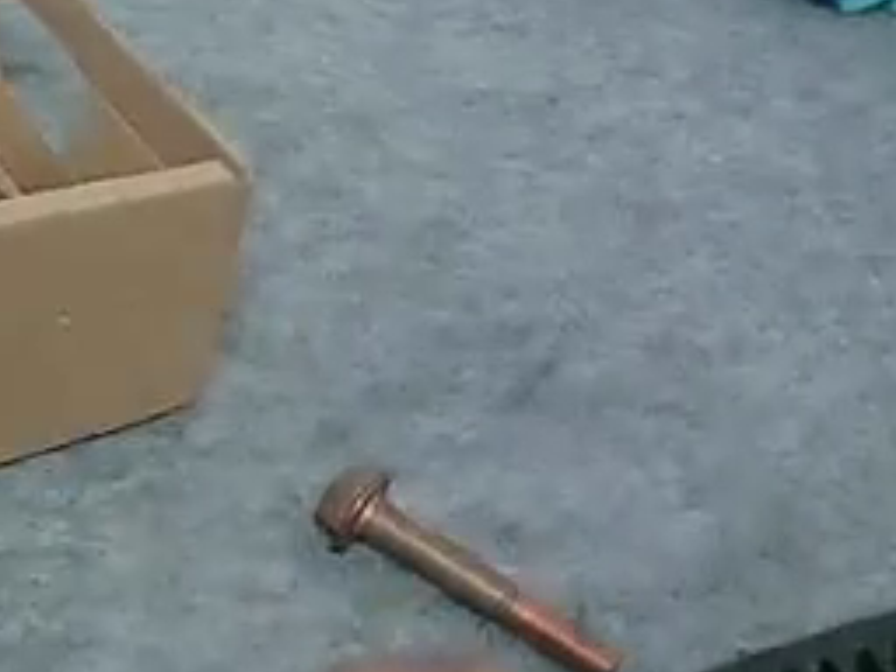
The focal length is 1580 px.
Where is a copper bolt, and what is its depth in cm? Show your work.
Position in the image: (358, 509)
Edge pixels: (328, 493), (575, 624)
Size in the image = √((575 − 328)² + (624 − 493)²) = 280 px
Physical size ≈ 6.2 cm
Distance = focal length × physical size / size in the image = 1580 × 6.2 / 280 = 35.0 cm
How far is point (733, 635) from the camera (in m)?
0.37
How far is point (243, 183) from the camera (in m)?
0.33
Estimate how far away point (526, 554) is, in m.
0.37
